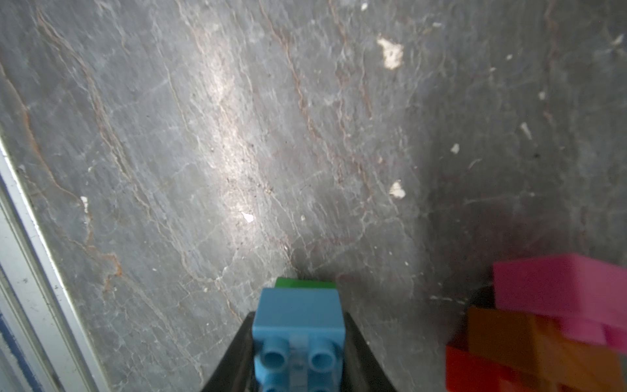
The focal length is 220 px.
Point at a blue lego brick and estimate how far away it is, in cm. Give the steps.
Pixel: (299, 331)
Edge pixels: (253, 340), (345, 340)
Size in the image = 345 − 253 = 92 px
Real size ≈ 3.1 cm
Depth = focal length × real size / size in the image = 220 × 3.1 / 92 = 7.4 cm
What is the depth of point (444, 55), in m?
0.084
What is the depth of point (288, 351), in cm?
7.5
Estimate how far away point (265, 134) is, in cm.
9.9
